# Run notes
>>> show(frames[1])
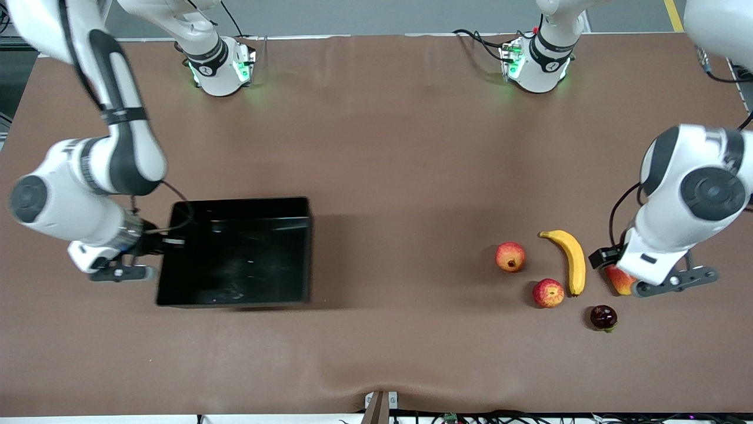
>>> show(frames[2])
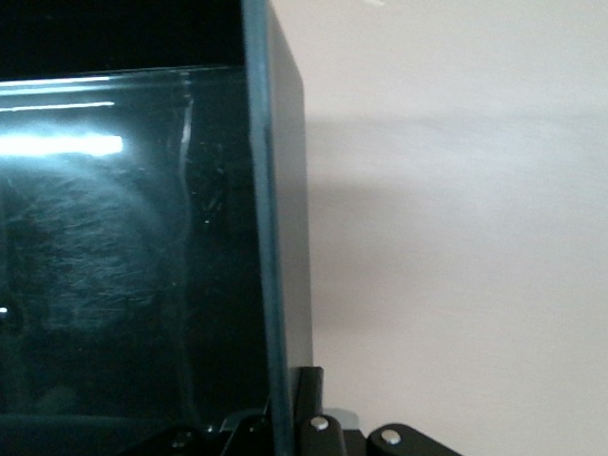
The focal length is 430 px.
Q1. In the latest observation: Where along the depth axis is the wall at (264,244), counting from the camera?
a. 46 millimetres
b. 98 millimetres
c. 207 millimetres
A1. b. 98 millimetres

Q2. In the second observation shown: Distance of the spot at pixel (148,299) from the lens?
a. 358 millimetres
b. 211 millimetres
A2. b. 211 millimetres

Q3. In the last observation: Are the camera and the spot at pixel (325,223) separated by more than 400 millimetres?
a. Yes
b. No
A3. b. No

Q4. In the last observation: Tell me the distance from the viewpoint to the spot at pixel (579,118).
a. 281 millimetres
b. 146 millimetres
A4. a. 281 millimetres

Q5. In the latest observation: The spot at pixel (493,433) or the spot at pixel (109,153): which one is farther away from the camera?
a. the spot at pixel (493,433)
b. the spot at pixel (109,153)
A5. a. the spot at pixel (493,433)

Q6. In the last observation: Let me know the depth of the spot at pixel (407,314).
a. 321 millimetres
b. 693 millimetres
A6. a. 321 millimetres

